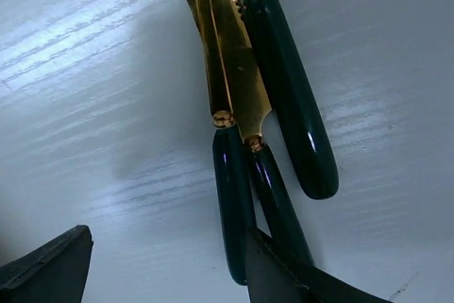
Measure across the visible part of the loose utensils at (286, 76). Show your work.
Real span ≈ 1.4 cm
Edges: (264, 84), (304, 70)
Apparent span = √((304 - 264)² + (84 - 70)²) = 42 px
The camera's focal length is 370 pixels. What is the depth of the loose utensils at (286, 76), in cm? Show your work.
Depth = focal length · real span / apparent span = 370 · 1.4 / 42 = 12.3 cm
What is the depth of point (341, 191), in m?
0.153
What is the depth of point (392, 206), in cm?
15.4
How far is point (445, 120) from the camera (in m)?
0.133
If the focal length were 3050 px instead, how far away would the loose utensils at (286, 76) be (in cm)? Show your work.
Depth = focal length · real span / apparent span = 3050 · 1.4 / 42 = 101.7 cm
